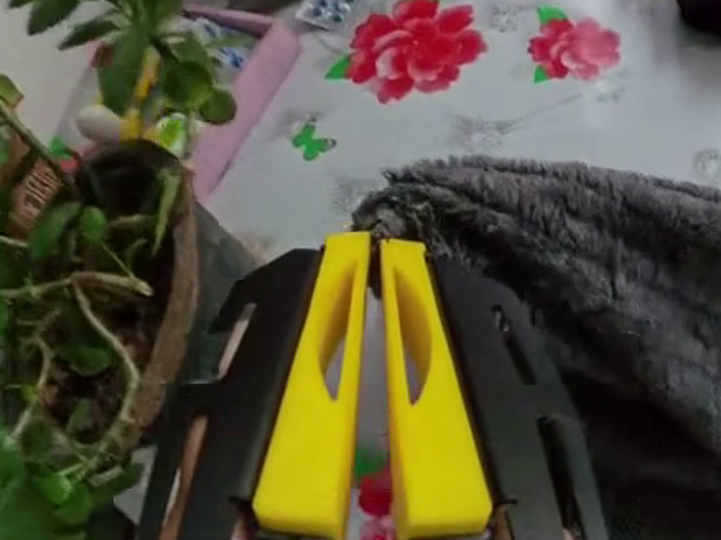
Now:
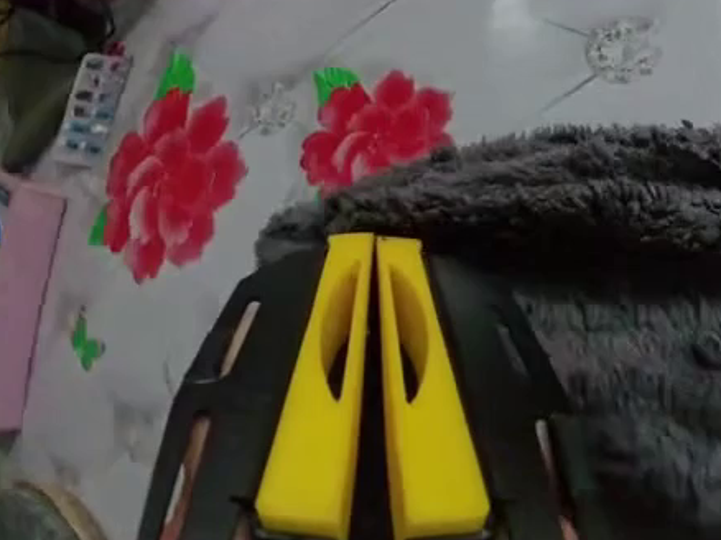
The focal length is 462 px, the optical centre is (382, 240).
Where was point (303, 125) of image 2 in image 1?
[529, 32]
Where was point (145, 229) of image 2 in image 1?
[393, 71]
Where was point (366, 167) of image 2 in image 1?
[570, 58]
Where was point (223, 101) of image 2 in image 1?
[469, 8]
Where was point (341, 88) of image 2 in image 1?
[556, 18]
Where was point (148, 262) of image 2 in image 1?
[395, 90]
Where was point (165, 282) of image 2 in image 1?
[411, 103]
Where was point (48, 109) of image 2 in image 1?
out of view
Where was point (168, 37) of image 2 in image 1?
out of view
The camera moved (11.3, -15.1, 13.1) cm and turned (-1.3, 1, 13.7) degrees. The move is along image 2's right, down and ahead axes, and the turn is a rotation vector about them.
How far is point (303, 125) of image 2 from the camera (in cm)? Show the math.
In image 1: (529, 32)
Lens distortion: too large to triangulate
Depth by eye: about 22.4 cm
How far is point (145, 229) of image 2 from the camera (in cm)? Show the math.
In image 1: (393, 71)
Lens distortion: too large to triangulate
Depth by eye: about 26.4 cm
